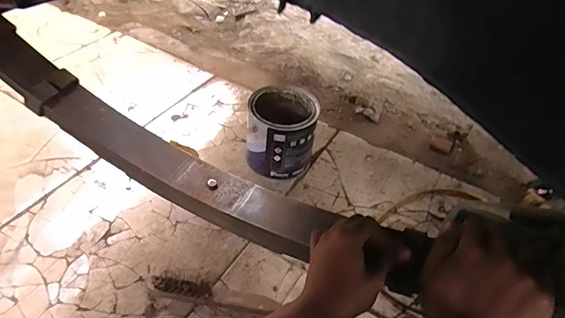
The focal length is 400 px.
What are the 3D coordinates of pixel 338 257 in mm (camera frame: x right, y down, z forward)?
(56, 98, 400)

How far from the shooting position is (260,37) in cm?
125.5

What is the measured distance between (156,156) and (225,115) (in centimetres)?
47.7

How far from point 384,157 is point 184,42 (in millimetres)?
708

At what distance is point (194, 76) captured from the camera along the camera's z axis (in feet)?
3.673

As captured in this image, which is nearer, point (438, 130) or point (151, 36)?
point (438, 130)

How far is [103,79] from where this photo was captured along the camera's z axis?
1.072 meters

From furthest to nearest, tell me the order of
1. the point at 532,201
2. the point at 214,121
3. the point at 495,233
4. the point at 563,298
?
the point at 214,121, the point at 532,201, the point at 495,233, the point at 563,298

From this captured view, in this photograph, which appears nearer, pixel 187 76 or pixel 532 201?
pixel 532 201

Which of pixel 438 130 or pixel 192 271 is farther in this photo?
pixel 438 130

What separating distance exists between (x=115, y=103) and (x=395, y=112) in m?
0.717

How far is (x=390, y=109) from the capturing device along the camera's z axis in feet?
3.493

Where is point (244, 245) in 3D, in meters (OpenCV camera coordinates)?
(-0.073, 0.166, 0.776)

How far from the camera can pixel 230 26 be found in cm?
135.0

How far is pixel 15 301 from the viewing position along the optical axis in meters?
0.651

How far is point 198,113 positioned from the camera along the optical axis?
1025mm

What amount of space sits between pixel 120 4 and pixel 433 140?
1.078 metres

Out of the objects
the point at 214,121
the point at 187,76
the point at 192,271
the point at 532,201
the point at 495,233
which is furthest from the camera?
the point at 187,76

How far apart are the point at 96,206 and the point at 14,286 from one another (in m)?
0.191

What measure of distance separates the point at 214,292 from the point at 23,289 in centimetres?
31.4

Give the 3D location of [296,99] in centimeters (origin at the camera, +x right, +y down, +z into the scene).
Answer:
(3.1, -13.1, 88.9)

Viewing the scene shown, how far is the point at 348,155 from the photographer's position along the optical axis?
0.954 m

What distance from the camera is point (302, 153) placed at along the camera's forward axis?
33.49 inches
